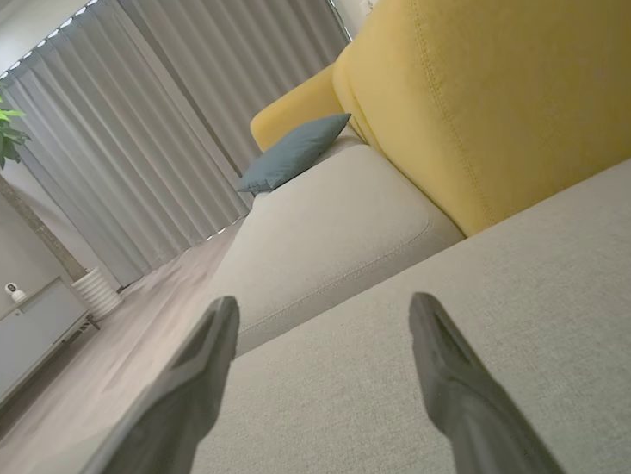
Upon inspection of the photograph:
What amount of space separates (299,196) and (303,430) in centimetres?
99.2

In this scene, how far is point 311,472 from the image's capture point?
0.274 m

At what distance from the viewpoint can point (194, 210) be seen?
3.971m

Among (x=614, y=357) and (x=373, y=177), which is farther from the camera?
(x=373, y=177)

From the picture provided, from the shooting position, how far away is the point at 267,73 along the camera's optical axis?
362.6cm

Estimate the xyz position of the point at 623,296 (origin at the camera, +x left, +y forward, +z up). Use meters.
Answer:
(-0.201, 0.270, -0.039)

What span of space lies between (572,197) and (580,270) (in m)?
0.154

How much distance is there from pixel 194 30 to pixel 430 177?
3.427 meters

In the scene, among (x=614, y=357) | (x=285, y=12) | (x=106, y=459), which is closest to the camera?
(x=106, y=459)

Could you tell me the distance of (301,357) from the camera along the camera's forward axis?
0.420m

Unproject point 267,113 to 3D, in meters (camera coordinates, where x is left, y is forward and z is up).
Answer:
(0.325, 2.945, 0.826)

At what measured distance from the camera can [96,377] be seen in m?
2.116

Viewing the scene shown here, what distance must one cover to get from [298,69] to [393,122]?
2972 millimetres

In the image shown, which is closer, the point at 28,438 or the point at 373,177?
the point at 373,177

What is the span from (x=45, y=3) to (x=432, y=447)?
4.395 metres

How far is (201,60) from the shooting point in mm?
3609

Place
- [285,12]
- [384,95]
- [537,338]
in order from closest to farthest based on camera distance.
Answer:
[537,338]
[384,95]
[285,12]

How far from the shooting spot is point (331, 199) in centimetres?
104.0

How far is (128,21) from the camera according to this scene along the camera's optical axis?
3.521 m

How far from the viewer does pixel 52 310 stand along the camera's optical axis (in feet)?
9.194

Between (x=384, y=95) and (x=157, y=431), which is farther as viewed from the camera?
(x=384, y=95)

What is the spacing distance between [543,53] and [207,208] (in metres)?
3.672

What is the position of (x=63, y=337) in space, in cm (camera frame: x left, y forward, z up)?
(168.1, 277.1, -66.8)
